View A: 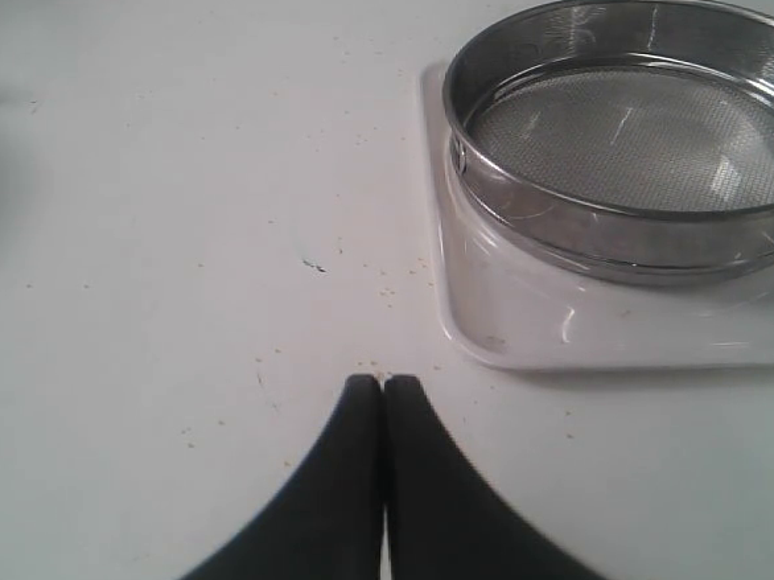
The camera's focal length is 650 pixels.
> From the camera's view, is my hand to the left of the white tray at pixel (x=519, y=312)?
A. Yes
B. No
A. Yes
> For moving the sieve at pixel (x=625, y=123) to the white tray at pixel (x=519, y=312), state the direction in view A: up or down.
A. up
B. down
B. down
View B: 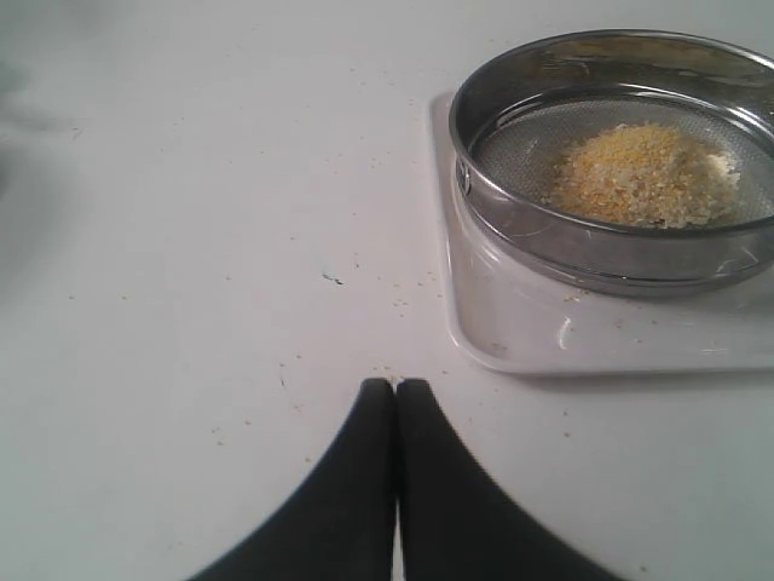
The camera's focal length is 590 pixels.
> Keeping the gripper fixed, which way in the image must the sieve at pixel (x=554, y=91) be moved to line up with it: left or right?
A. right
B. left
B. left
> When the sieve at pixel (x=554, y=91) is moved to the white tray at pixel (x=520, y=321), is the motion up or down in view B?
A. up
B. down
B. down
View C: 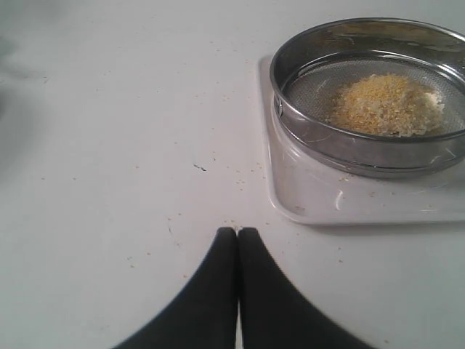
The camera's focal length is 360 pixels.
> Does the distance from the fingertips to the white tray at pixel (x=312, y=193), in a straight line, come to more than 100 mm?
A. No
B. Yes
B. Yes
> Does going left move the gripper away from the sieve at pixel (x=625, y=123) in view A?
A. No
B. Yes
B. Yes
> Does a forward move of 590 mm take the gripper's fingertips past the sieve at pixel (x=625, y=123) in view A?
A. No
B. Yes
B. Yes
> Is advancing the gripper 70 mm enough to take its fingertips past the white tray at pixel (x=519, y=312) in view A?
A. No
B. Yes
A. No
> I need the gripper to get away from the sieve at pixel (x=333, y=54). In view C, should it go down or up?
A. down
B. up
A. down
